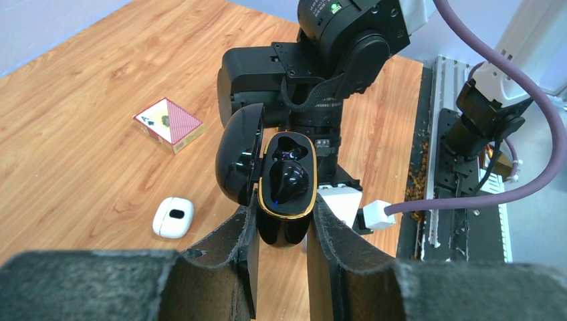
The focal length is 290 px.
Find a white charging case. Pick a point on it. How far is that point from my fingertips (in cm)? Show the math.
Where the fingertips would meet: pixel (286, 197), depth ≈ 14.9 cm
White charging case: pixel (174, 214), depth ≈ 36.9 cm
Ahead = object depth − fingertip depth = 36.9 − 14.9 = 22.0 cm
Right of the fingertips ≈ -14.5 cm
Down from the fingertips ≈ 4.8 cm
Straight-line distance = √(ahead² + right² + down²) = √(22.0² + (-14.5)² + 4.8²) = 26.8 cm
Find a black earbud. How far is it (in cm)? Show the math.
Pixel: (288, 174)
Opposite edges: (288, 159), (290, 199)
Apparent size = √((290 − 288)² + (199 − 159)²) = 40 px
Physical size ≈ 1.5 cm
Distance from the camera = focal length × physical size / apparent size = 290 × 1.5 / 40 = 10.9 cm
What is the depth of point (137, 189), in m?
0.404
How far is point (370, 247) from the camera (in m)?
0.083
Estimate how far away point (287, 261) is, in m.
0.372
